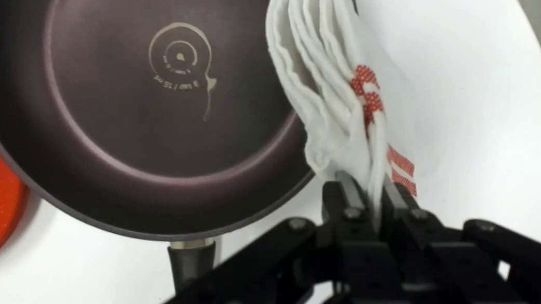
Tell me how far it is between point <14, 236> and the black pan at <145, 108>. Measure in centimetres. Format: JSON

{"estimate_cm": 19.1}

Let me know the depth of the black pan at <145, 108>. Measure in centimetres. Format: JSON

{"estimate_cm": 36.9}

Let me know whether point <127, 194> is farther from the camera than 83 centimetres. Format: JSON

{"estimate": false}

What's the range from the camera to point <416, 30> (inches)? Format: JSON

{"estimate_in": 14.3}

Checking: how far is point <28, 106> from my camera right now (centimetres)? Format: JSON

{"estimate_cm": 33.6}

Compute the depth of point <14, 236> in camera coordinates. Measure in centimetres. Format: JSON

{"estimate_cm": 40.0}

